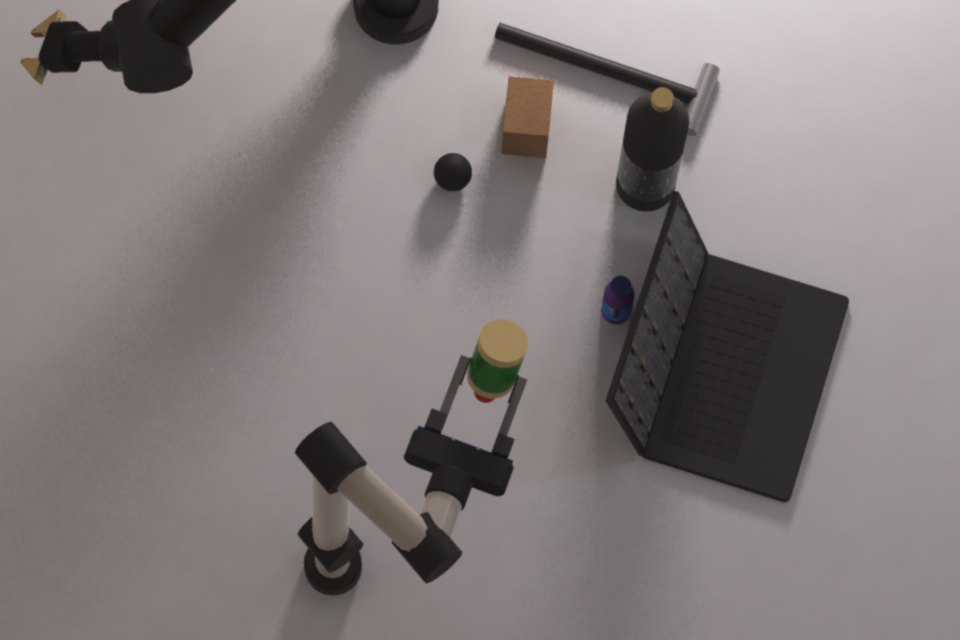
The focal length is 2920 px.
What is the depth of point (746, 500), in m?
4.146
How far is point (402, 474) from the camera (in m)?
4.148
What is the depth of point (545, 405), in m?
4.187
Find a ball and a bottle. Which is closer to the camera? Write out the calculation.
Ball: pixel (452, 172), depth ≈ 424.7 cm
Bottle: pixel (496, 359), depth ≈ 376.4 cm
Compare the depths: 376.4 < 424.7
Closer to the camera: bottle
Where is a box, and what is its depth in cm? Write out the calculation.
Location: (527, 117)
Endpoints: (523, 155), (531, 78)
Size in pixels = √((531 − 523)² + (155 − 78)²) = 77 px
Actual size ≈ 11.4 cm
Distance from the camera = focal length × actual size ÷ size in pixels = 2920 × 11.4 ÷ 77 = 432.3 cm
